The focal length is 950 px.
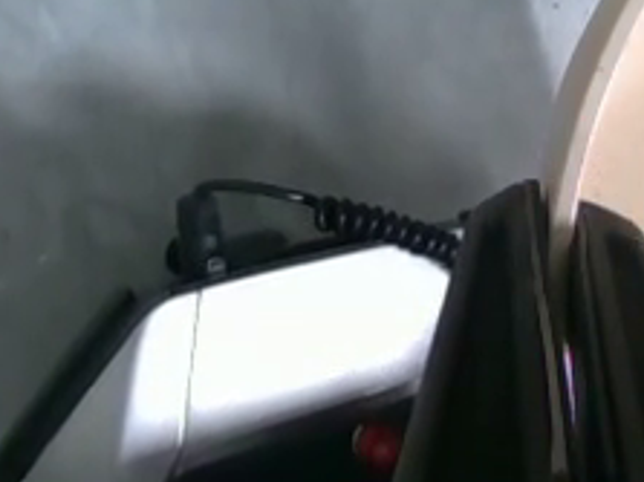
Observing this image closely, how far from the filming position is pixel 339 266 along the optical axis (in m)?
0.550

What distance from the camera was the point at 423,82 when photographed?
85.0 cm

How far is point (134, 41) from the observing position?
75.3cm

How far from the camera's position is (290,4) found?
0.799m

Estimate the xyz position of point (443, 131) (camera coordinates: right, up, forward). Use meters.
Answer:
(0.113, 0.101, 0.859)

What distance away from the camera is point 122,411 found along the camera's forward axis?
0.515m

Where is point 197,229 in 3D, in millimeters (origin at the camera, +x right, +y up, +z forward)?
(-68, 6, 560)

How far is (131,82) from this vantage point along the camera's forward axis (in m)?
0.753

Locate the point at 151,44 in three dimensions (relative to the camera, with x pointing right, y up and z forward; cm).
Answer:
(-12.6, 15.0, 75.8)

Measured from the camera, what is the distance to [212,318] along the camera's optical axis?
1.732 feet

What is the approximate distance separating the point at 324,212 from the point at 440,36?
354 millimetres

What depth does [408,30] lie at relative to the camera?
84.1cm

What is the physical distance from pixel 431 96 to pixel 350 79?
0.262ft

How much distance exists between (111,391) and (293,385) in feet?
0.328

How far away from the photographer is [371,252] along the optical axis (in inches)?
21.86
